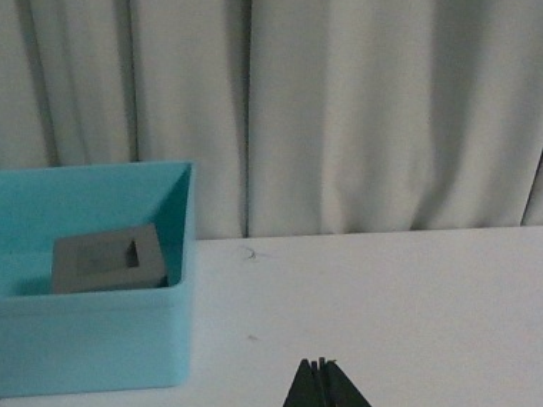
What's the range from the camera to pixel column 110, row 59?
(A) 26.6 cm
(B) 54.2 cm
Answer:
B
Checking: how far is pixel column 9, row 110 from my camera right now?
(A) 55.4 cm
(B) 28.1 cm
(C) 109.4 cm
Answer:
A
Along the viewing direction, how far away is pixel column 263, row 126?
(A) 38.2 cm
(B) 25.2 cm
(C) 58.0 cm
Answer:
C
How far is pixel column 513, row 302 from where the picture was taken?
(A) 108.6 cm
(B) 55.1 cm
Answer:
B
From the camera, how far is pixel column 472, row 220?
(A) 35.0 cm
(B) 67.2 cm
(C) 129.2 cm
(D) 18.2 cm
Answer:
B
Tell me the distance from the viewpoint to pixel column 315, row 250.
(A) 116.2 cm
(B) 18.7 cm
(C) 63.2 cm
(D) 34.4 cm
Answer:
C
